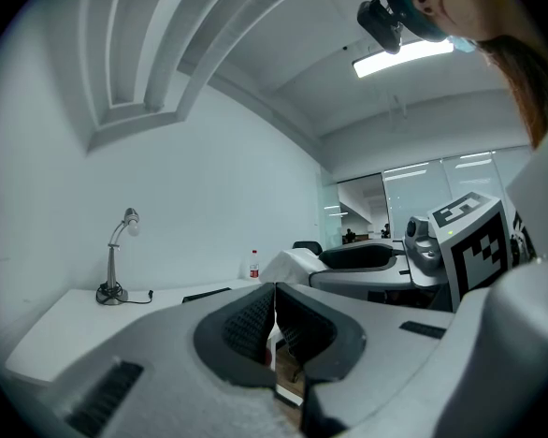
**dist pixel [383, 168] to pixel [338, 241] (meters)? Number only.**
1.537

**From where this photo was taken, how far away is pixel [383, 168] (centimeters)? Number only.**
200.7

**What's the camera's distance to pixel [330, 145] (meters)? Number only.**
2.636

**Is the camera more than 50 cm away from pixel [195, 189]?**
Yes.

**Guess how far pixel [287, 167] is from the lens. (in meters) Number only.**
1.584

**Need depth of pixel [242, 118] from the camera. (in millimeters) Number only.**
1164

